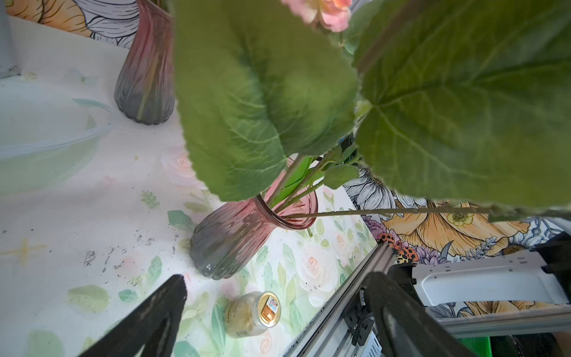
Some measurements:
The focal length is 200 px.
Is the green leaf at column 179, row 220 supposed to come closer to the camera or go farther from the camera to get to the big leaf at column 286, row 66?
Closer
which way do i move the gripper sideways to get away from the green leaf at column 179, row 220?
Right
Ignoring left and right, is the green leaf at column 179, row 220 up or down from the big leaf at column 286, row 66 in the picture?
Down
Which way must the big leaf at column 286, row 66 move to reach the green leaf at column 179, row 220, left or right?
Left
